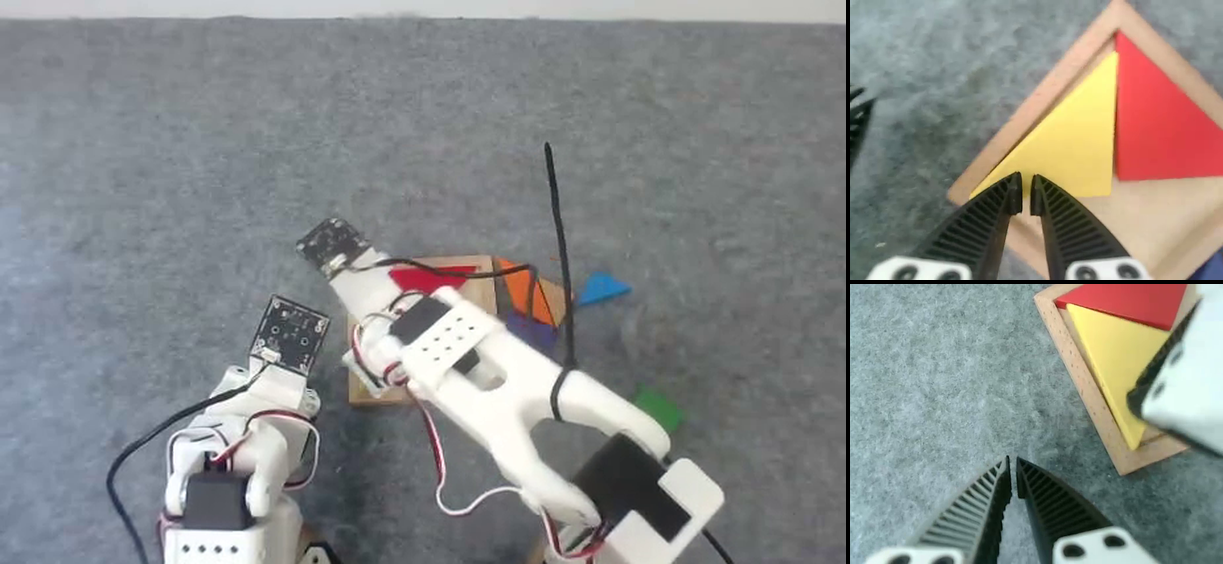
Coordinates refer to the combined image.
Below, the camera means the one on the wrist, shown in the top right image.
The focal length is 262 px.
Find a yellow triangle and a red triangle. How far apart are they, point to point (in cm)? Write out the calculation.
Yellow triangle: pixel (1071, 140), depth ≈ 12.8 cm
Red triangle: pixel (1159, 117), depth ≈ 12.9 cm
Gap in the image plane ≈ 4.4 cm
Depth gap = 12.9 - 12.8 = 0.1 cm
Straight-line distance = √(gap in the image plane² + depth gap²) = √(4.4² + 0.1²) = 4.4 cm
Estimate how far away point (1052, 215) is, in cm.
9.9
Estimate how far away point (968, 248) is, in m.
0.08
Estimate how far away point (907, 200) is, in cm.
14.3
